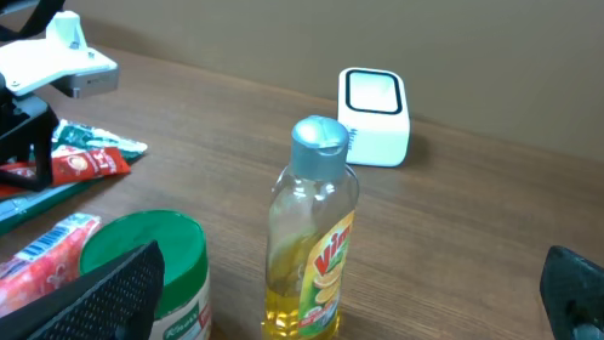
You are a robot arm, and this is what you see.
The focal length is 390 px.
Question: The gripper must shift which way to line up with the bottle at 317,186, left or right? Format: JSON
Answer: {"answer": "left"}

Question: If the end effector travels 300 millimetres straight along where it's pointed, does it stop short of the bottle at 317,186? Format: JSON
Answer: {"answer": false}

